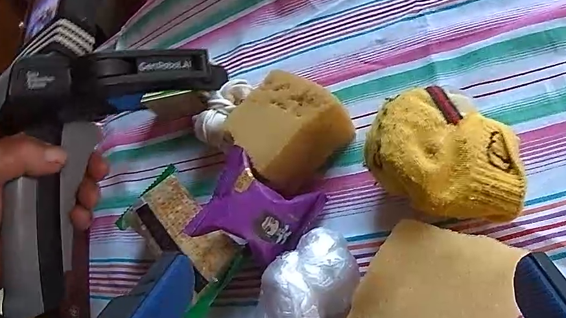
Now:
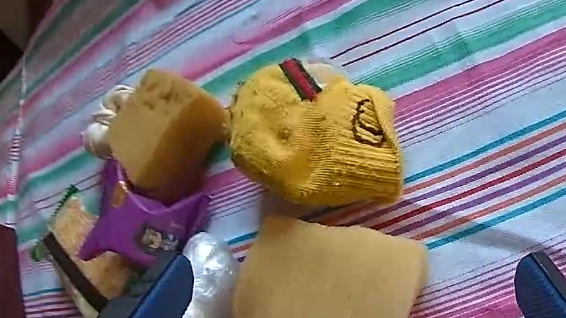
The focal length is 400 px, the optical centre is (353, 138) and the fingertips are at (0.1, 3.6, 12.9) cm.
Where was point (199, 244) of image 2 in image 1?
[321, 237]
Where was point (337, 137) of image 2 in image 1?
[475, 159]
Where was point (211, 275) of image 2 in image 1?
[331, 266]
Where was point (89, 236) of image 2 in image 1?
[198, 215]
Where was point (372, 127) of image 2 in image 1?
[501, 155]
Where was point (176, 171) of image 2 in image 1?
[300, 168]
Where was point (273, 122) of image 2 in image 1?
[422, 138]
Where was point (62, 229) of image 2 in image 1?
[160, 204]
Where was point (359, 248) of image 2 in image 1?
[486, 256]
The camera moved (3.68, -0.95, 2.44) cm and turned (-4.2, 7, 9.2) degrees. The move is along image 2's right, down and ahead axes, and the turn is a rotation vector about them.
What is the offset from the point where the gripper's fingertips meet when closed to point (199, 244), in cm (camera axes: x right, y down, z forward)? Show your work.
In image 1: (321, 237)
Lens distortion: too large to triangulate
Estimated depth ≈ 16.3 cm
Right of the camera ≈ -6.8 cm
Down from the camera ≈ 4.7 cm
Offset = (right, down, depth) − fingertips = (-6.8, 4.7, 16.3) − (0.1, 3.6, 12.9) = (-6.9, 1.1, 3.4) cm
Would the fingertips close on that exact spot? no
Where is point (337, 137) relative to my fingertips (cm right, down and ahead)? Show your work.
In image 1: (475, 159)
Lens distortion: small
With the camera's turn undone = (475, 159) rotated by (4.2, -7, -9.2) degrees = (423, 114)
Disparity in x = 423 − 337 = 86 px
Pixels from centre = 423 − 353 = 70 px
Depth = (focal length × move right − pixels from centre × move ahead) / disparity = (400 × 3.68 − 70 × 2.44) / 86 = (1472 − 170.8) / 86 = 1301.2 / 86 = 15.1 cm
Right of the camera = (x − centre x) × depth / focal length = (337 − 353) × 15.1 / 400 = -0.6 cm
Down from the camera = (y − centre y) × depth / focal length = (137 − 138) × 15.1 / 400 = 0.0 cm
Offset = (right, down, depth) − fingertips = (-0.6, 0.0, 15.1) − (0.1, 3.6, 12.9) = (-0.7, -3.6, 2.2) cm
Would the fingertips close on that exact spot? no
